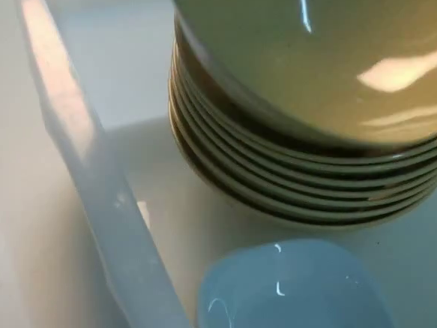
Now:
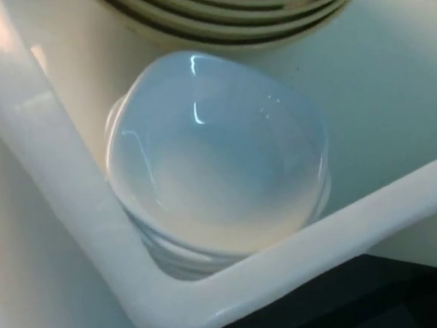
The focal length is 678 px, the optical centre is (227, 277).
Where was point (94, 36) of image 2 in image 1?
[197, 201]
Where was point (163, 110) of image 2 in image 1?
[251, 274]
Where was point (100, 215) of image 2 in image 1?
out of view
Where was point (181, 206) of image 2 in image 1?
out of view
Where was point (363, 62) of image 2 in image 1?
out of view
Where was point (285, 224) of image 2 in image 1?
out of view
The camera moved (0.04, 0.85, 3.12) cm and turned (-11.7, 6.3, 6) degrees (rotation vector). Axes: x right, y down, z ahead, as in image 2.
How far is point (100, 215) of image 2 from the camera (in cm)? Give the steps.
In image 1: out of view, so can't triangulate
Depth ≈ 30.2 cm
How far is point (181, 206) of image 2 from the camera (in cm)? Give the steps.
In image 1: out of view, so can't triangulate
Depth ≈ 42.4 cm
